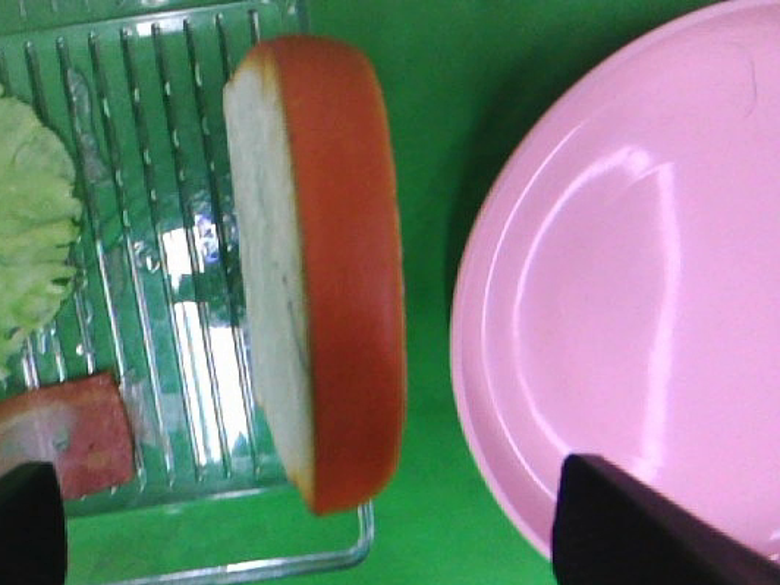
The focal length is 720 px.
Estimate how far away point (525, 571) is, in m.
0.285
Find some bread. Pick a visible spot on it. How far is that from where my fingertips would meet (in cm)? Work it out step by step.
Where the fingertips would meet: at (307, 509), depth ≈ 12.1 cm
Bread: at (326, 263), depth ≈ 12.5 cm
Forward = object depth - fingertip depth = 12.5 - 12.1 = 0.4 cm
Right of the fingertips ≈ 0.3 cm
Down from the fingertips ≈ -4.2 cm
Distance = sqrt(forward^2 + right^2 + down^2) = sqrt(0.4^2 + 0.3^2 + (-4.2)^2) = 4.2 cm
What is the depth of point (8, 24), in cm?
24.7
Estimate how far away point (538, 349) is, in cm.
26.2
